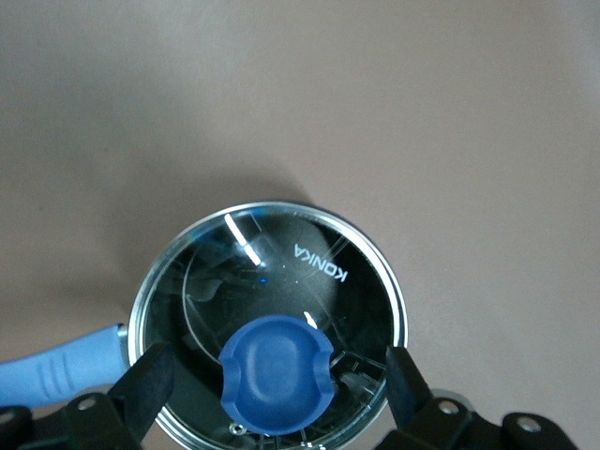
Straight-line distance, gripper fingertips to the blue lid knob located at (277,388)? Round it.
approx. 2 centimeters
